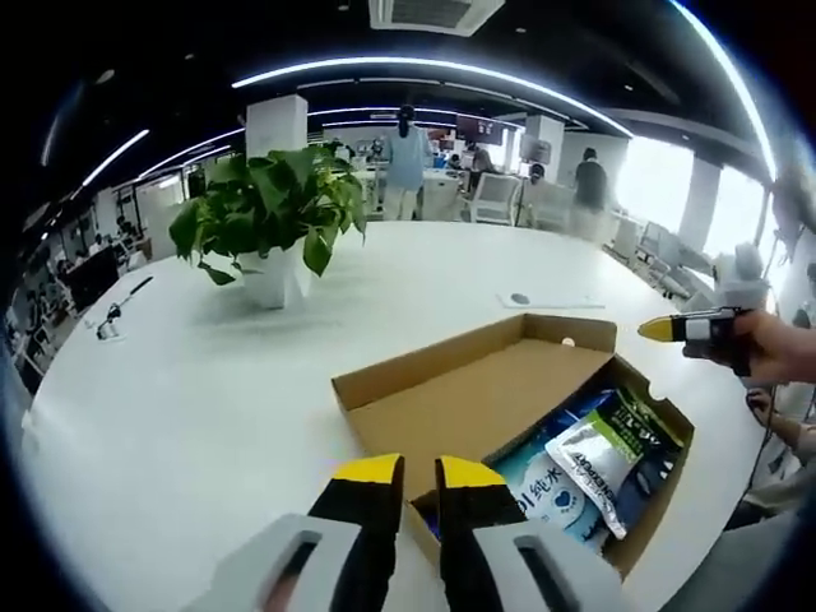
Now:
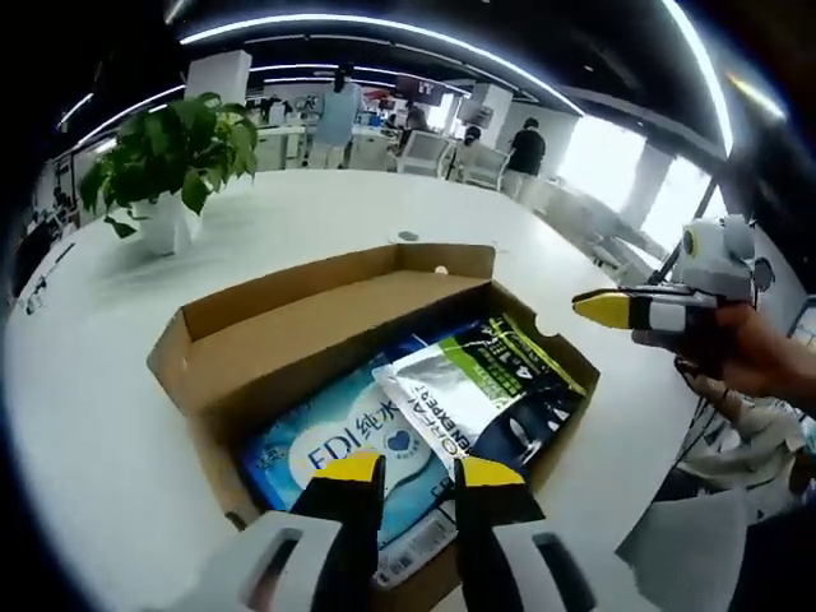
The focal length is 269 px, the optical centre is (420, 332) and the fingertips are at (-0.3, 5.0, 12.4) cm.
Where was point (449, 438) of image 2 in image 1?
[601, 493]
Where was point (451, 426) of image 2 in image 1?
[602, 483]
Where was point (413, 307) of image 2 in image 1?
[570, 389]
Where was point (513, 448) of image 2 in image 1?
[639, 495]
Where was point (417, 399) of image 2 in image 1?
[578, 465]
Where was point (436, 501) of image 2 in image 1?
[583, 541]
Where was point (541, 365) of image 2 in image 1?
[653, 425]
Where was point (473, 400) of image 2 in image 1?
[614, 462]
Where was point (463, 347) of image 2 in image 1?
[603, 418]
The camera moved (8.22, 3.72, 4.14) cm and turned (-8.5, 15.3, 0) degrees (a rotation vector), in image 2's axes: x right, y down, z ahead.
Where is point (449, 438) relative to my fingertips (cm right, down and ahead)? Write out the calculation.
Match in image 1: (601, 493)
Lens distortion: too large to triangulate
Depth ≈ 16.3 cm
Right of the camera ≈ 1.9 cm
Down from the camera ≈ 6.9 cm
From the fingertips = (right, down, depth) - fingertips = (1.9, 6.9, 16.3) - (-0.3, 5.0, 12.4) = (2.2, 1.9, 3.9) cm
Would the fingertips close on that exact spot? no
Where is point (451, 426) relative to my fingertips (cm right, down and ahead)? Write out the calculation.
Match in image 1: (602, 483)
Lens distortion: too large to triangulate
Depth ≈ 17.0 cm
Right of the camera ≈ 2.1 cm
Down from the camera ≈ 6.3 cm
From the fingertips = (right, down, depth) - fingertips = (2.1, 6.3, 17.0) - (-0.3, 5.0, 12.4) = (2.4, 1.3, 4.6) cm
Would the fingertips close on that exact spot? no
